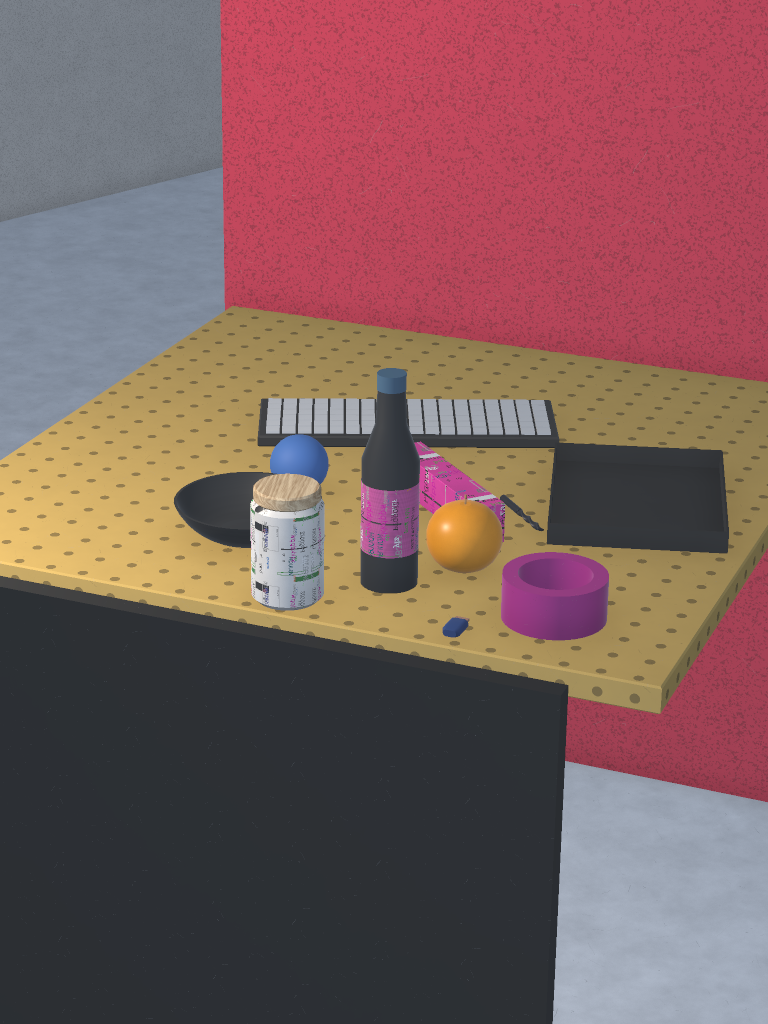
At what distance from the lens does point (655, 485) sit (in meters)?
2.761

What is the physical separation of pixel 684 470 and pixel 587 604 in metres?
0.462

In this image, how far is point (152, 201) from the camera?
6.025 m

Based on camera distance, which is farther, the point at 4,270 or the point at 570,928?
the point at 4,270

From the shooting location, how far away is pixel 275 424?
288.5 cm

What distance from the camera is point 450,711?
6.481 feet

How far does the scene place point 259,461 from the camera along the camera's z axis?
111.09 inches

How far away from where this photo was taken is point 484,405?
2962mm

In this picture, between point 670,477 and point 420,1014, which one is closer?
point 420,1014

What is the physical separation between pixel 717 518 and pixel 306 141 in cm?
87.6

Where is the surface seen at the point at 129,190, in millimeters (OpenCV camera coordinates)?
(-645, -815, 6116)

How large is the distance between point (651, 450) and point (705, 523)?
177 millimetres

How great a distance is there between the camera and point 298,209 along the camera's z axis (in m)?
3.258

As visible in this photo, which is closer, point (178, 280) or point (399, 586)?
point (399, 586)

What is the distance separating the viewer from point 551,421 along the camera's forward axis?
2914mm

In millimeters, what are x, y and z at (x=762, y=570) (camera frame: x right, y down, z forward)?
(500, 77, 3190)

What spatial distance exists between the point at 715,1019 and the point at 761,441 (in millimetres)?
688
